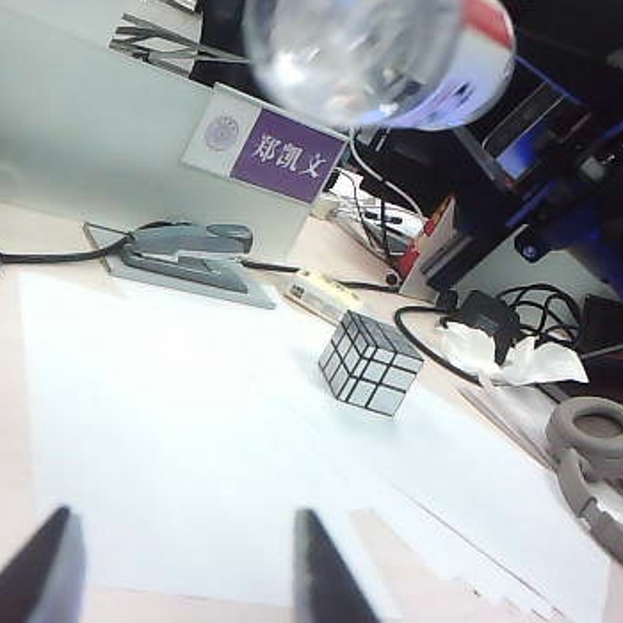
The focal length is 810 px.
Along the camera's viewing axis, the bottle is 25.9 centimeters out.
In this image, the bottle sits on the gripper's right.
